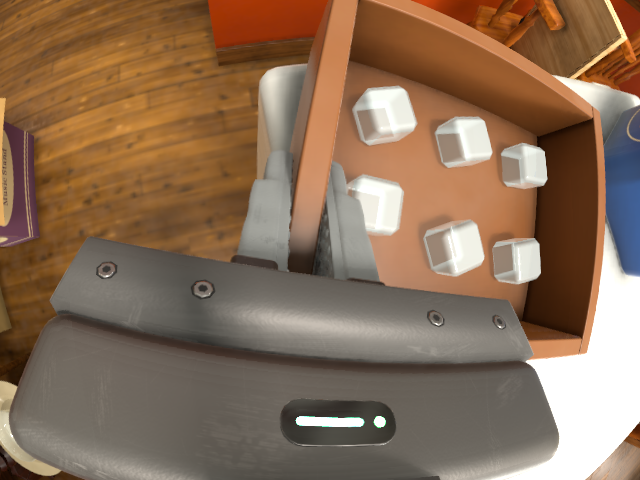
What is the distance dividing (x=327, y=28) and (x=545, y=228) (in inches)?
7.86

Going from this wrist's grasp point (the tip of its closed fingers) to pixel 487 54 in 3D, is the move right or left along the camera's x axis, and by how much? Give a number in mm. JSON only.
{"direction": "right", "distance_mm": 98}

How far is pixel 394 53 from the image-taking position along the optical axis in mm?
160

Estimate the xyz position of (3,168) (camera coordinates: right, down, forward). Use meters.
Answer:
(-1.019, -0.230, 0.662)

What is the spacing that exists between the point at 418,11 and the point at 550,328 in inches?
8.32

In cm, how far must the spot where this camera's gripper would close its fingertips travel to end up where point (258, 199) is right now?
4.8

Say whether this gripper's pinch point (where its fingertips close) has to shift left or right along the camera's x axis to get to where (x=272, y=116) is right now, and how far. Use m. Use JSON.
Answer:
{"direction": "left", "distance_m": 0.021}

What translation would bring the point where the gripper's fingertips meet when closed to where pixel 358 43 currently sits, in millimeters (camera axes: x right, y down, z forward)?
(30, -79, 7)

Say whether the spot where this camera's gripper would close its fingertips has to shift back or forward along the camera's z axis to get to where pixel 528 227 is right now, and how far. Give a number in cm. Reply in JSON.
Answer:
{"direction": "forward", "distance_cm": 5.6}

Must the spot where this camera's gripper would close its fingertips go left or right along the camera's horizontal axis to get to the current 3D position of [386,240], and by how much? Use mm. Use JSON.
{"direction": "right", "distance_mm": 46}

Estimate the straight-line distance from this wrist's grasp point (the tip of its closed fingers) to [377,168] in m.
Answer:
0.05

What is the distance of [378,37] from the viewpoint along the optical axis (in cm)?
14.8

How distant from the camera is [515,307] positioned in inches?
7.98

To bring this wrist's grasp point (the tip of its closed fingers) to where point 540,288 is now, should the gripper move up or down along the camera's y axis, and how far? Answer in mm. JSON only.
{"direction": "down", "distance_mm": 66}

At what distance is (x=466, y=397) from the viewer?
53 millimetres

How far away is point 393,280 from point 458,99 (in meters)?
0.13

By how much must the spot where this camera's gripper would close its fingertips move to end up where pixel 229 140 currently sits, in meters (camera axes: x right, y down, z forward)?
(-0.289, -0.296, 0.847)

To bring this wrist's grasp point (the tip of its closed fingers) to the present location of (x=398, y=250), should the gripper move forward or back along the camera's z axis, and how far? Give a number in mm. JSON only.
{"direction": "forward", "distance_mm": 33}

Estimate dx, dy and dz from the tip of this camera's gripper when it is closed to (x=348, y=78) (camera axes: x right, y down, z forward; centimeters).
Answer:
(2.5, -6.6, 2.8)

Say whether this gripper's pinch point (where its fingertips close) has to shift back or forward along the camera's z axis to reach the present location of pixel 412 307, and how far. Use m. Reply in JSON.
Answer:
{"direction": "back", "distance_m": 0.080}
